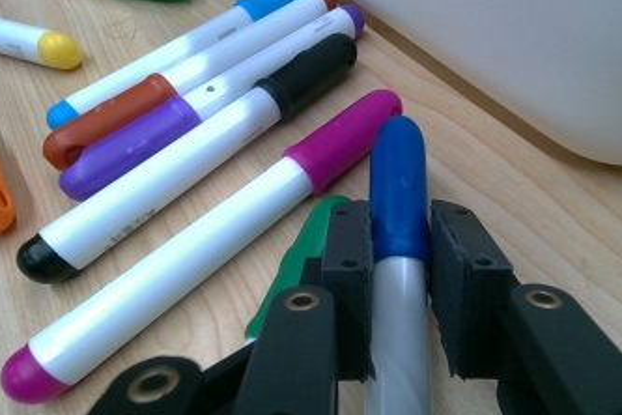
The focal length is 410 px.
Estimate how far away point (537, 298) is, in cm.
6.8
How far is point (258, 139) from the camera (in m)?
0.153
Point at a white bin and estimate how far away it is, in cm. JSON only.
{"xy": [578, 66], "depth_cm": 11.6}
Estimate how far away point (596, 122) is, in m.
0.122
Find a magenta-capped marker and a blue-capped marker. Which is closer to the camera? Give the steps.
Magenta-capped marker: pixel (204, 234), depth ~ 11.7 cm
Blue-capped marker: pixel (398, 225), depth ~ 9.2 cm
Depths: 9.2 < 11.7
Closer: blue-capped marker
